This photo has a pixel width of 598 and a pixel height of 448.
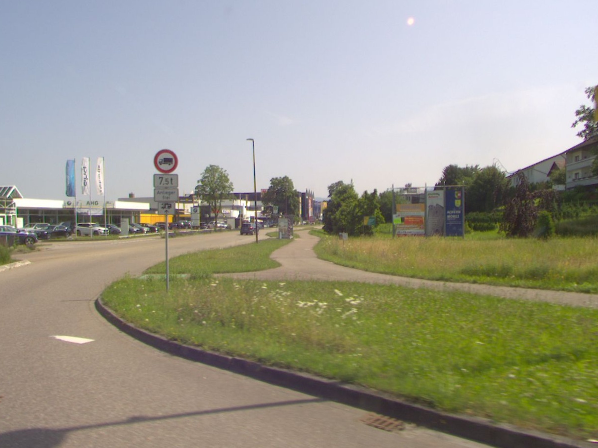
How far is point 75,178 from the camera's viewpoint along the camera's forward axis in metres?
48.8

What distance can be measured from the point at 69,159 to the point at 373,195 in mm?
30300

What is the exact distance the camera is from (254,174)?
1534 inches

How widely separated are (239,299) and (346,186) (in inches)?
2893

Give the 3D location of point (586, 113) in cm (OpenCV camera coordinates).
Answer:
(2656, -984, 4669)

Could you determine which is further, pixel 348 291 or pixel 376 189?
pixel 376 189

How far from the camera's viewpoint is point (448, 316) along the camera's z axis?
7754 millimetres

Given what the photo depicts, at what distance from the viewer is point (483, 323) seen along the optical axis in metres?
7.36

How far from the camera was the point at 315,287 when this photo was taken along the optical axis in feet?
38.3

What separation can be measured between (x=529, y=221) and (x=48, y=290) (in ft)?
120

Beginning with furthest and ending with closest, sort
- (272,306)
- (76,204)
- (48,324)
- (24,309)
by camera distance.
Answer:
(76,204) → (24,309) → (48,324) → (272,306)

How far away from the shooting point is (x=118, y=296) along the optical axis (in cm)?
1020

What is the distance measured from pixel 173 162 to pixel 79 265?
35.7ft

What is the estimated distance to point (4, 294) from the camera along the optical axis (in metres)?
12.0

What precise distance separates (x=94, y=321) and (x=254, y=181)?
3098 cm

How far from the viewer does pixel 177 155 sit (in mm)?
11912

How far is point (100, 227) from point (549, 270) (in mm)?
56784

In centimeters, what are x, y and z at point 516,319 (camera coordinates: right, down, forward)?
(325, 138, 746)

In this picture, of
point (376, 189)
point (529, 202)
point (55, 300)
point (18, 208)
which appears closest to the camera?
point (55, 300)

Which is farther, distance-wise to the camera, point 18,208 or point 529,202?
point 18,208

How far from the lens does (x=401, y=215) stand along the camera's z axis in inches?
1629

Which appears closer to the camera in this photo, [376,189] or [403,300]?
[403,300]

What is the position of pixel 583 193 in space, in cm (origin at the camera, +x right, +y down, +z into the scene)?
(4245, -434, 7533)
